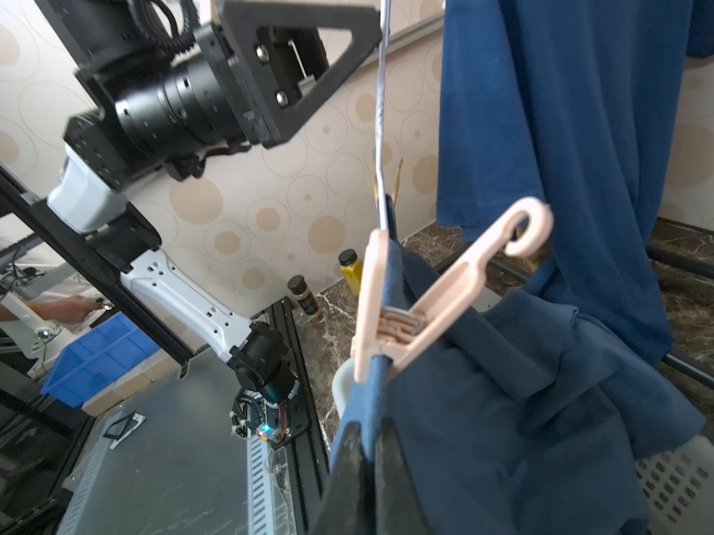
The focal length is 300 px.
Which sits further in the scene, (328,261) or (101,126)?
(328,261)

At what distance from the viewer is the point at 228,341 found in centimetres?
49.1

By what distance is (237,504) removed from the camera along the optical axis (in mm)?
464

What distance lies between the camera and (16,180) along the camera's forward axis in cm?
57.7

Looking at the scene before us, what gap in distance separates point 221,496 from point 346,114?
29.42 inches

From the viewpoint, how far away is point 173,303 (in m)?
0.47

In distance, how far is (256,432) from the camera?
0.52 m

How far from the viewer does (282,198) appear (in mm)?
751

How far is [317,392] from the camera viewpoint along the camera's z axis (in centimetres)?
56.2

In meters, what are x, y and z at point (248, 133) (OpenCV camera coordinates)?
(-0.071, -0.082, 0.199)

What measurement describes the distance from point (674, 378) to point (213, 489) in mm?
675

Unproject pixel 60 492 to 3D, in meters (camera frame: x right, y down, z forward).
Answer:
(-0.579, 0.412, 0.617)

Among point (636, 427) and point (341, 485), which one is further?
point (636, 427)

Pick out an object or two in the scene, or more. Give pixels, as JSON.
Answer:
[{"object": "pink clothespin", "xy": [429, 296]}]

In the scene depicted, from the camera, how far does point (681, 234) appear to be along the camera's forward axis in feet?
1.60

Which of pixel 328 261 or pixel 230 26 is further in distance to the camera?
pixel 328 261

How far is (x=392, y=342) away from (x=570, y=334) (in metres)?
0.31

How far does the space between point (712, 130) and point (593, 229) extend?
403 millimetres
